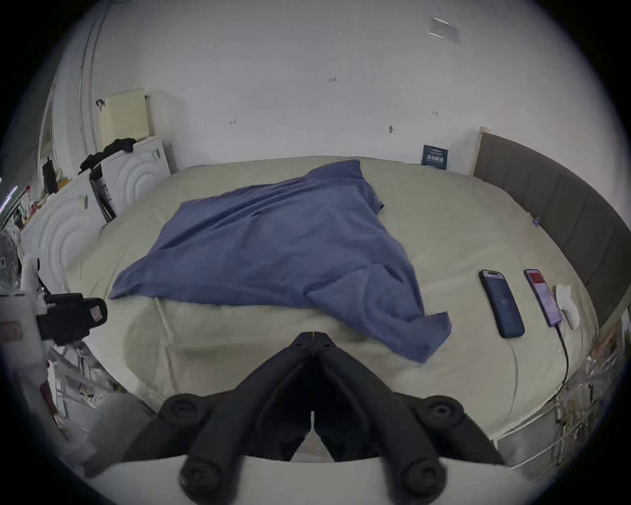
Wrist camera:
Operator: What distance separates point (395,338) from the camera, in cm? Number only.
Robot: 19.8
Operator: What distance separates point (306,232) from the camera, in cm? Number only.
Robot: 36.0
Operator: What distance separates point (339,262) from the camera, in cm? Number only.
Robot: 29.7
